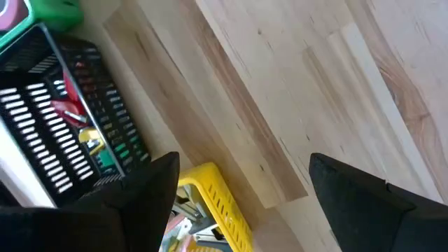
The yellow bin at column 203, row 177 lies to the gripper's left.
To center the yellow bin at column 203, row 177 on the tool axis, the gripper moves 28 mm left and 41 mm down.
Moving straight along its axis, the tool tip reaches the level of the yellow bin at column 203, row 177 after 56 mm.
